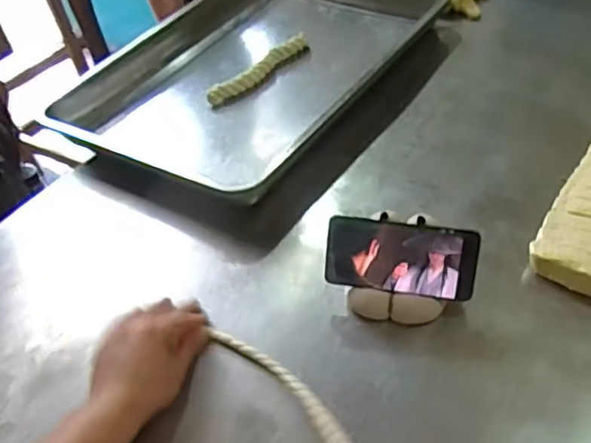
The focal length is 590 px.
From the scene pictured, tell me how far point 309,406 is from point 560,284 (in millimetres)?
316

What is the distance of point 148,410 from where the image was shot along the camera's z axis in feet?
1.872

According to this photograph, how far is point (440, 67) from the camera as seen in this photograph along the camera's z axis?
3.326 feet

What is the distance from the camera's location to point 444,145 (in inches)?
34.60

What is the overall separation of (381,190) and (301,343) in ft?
0.905

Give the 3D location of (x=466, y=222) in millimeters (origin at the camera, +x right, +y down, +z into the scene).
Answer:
(222, 4, 748)

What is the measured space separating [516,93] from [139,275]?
2.069 feet

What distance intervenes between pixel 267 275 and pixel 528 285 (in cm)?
31.5

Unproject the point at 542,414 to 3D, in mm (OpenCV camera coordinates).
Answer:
(238, 185, 523)

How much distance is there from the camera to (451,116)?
3.013 ft

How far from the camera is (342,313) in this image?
670mm

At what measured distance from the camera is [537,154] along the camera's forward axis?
0.816 meters

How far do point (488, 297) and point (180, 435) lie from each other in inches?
14.37

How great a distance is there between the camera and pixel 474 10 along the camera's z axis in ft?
3.673

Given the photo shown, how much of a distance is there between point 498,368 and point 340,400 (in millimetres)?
166

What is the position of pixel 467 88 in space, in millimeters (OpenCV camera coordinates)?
(274, -201, 952)

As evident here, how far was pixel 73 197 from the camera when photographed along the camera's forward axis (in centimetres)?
94.2

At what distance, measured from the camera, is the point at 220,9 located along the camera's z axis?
1252 mm
